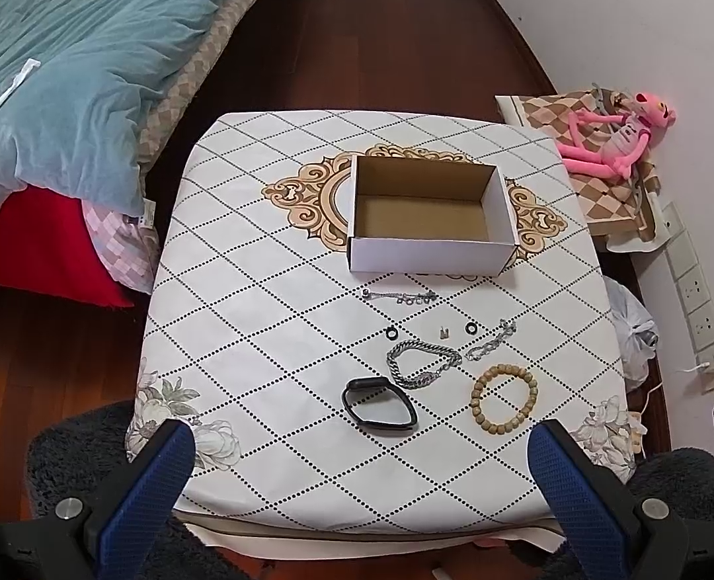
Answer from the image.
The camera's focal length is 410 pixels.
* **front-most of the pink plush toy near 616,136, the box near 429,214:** box
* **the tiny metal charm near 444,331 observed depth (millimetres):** 430
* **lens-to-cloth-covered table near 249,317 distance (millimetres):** 430
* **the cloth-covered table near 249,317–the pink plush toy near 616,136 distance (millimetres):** 938
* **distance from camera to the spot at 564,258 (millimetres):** 480
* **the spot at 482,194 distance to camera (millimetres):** 498
